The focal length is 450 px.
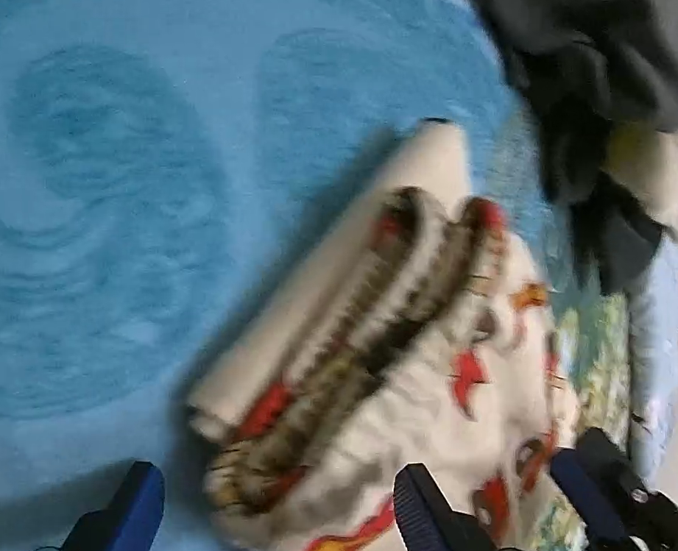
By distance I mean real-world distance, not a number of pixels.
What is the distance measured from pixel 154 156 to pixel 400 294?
0.084 meters

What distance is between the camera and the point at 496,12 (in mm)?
243

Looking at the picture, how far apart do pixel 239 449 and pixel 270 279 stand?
5.3cm

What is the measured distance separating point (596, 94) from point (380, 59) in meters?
0.168

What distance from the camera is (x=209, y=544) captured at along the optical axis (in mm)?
126

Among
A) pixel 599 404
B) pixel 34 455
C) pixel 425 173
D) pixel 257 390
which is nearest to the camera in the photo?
pixel 34 455

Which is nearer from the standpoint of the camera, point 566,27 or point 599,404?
point 566,27

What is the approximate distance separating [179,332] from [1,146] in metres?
0.072

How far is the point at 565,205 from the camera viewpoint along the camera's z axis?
328 millimetres

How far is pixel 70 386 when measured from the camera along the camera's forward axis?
10.0cm

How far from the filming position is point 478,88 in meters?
0.238

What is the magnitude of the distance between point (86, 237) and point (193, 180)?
0.035m

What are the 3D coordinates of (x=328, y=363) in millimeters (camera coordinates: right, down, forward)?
(-3, 26, 134)

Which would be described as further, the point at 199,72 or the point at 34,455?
the point at 199,72

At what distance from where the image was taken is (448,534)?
83 millimetres

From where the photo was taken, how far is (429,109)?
0.204m

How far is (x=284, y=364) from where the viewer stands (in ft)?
0.424

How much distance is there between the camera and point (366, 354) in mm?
137

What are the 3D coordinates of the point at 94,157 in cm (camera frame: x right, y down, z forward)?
(-6.2, -3.3, 10.5)

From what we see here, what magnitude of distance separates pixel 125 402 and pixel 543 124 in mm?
318

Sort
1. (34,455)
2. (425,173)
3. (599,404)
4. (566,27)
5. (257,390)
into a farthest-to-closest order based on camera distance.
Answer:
(599,404) → (566,27) → (425,173) → (257,390) → (34,455)

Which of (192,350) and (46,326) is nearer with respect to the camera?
(46,326)

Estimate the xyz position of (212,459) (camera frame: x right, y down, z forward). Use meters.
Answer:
(-0.038, 0.056, 0.128)
